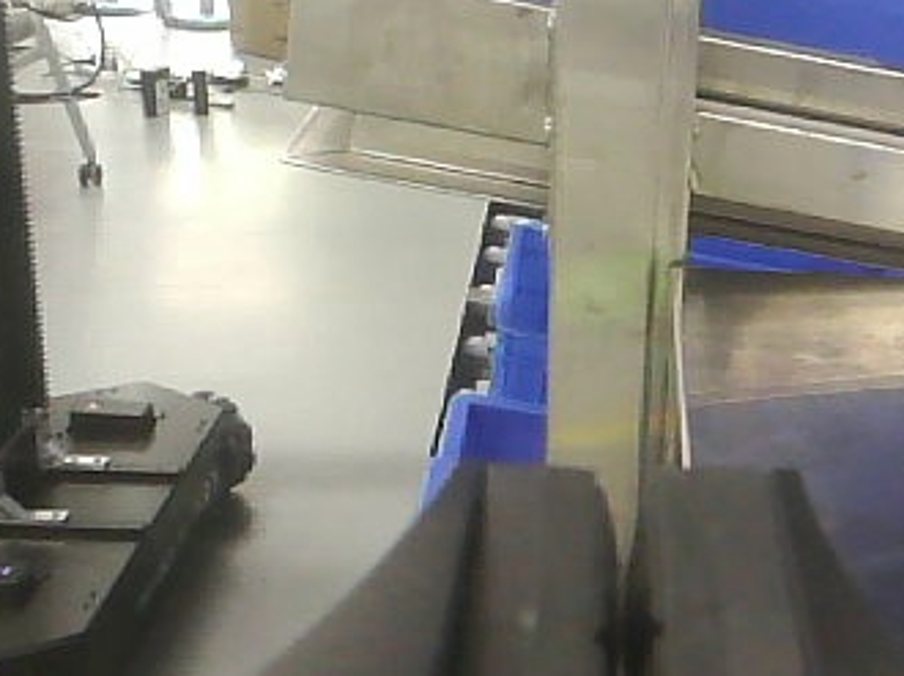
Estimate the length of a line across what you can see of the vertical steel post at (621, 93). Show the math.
Real size ≈ 5.9 cm
Endpoints: (555, 92), (692, 96)
Apparent size = sqrt((692 - 555)^2 + (96 - 92)^2) = 137 px
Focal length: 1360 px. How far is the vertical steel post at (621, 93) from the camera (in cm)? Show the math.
Depth = focal length * real size / apparent size = 1360 * 5.9 / 137 = 58.6 cm
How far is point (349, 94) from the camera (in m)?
0.632
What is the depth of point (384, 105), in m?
0.634
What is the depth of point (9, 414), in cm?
162.3
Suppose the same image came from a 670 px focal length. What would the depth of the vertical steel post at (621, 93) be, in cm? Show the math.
Depth = focal length * real size / apparent size = 670 * 5.9 / 137 = 28.9 cm
